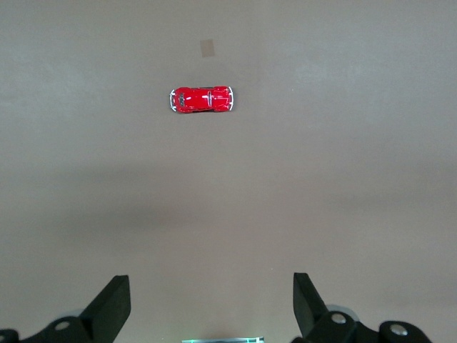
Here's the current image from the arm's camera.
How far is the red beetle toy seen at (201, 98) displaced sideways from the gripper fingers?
Left by 4.4cm

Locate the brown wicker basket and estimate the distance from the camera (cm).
I don't see a brown wicker basket.

